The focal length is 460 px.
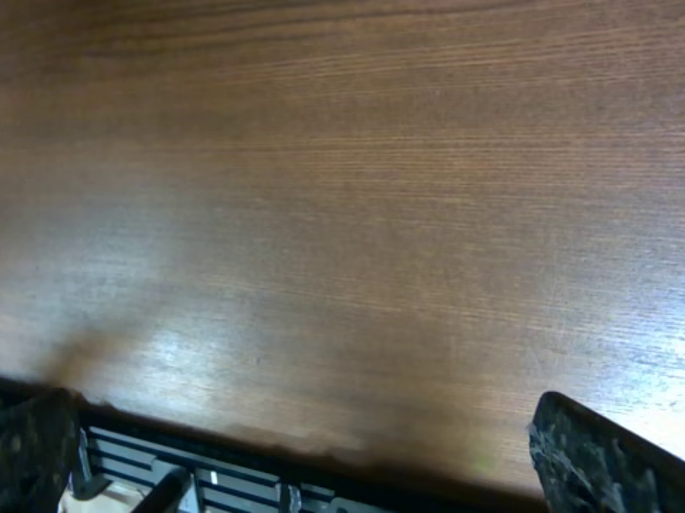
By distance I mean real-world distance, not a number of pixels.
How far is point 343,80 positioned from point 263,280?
0.152m

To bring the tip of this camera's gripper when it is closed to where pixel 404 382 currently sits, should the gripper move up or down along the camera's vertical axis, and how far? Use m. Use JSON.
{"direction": "down", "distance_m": 0.055}

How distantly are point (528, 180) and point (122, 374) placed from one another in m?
0.385

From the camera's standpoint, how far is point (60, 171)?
382 mm

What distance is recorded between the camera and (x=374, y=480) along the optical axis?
0.363 m

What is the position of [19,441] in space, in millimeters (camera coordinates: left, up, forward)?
(53, -30, 71)

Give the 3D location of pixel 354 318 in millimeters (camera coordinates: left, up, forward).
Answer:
(-8, -44, 329)

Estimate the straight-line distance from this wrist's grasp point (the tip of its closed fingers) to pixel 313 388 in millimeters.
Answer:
272

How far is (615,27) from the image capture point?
238mm

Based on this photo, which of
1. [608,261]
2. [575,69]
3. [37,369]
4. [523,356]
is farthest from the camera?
[37,369]

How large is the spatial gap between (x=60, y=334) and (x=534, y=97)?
0.456 meters

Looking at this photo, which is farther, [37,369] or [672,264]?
[37,369]

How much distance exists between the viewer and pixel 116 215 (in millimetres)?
375

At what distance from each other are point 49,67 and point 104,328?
0.756 ft

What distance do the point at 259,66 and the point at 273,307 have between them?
0.560ft

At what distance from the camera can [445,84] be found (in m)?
0.269

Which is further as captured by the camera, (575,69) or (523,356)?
(523,356)

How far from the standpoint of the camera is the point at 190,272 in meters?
0.366

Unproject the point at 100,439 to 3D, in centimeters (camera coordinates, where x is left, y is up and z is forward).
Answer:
(23.9, -18.2, 43.9)

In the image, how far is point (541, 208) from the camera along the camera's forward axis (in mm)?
272

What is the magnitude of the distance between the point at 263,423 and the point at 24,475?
12.93 inches

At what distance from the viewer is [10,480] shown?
0.070 metres

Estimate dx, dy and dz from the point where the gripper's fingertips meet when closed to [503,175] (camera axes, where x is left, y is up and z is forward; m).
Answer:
(-0.099, 0.081, 0.179)

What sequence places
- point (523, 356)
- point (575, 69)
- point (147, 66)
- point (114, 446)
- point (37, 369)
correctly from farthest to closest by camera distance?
point (37, 369) > point (114, 446) > point (147, 66) > point (523, 356) > point (575, 69)

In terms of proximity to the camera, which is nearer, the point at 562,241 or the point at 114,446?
the point at 562,241

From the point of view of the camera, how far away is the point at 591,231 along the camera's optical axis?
267 millimetres

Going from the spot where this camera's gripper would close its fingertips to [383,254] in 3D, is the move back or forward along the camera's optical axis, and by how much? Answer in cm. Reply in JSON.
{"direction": "forward", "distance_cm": 21.5}
